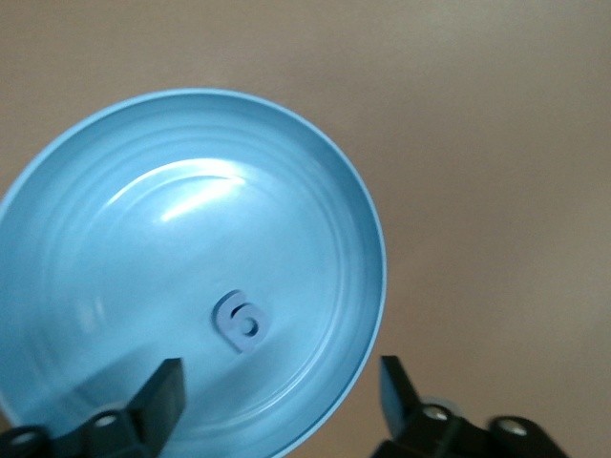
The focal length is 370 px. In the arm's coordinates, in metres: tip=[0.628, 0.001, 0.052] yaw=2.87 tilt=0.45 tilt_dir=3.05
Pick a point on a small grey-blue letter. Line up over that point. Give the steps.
Small grey-blue letter: pixel (239, 322)
Spot straight below the gripper: (251, 336)
Offset right in the image ≈ -0.008 m
Offset up in the image ≈ 0.009 m
Image right, in the arm's axes = (cos(yaw), sin(yaw)) = (cos(2.87), sin(2.87)) = (-0.963, 0.268)
Image up, in the arm's axes = (-sin(yaw), cos(yaw)) = (-0.268, -0.963)
Move = offset right × image right + offset up × image up = -0.008 × (-0.963, 0.268) + 0.009 × (-0.268, -0.963) = (0.005, -0.011) m
Goal = tip + move = (0.628, 0.001) + (0.005, -0.011) = (0.633, -0.010) m
Length of the move = √(0.005² + (-0.011)²) = 0.012 m
Lined up before moving (within 0.02 m)? 0.012 < 0.02, so yes
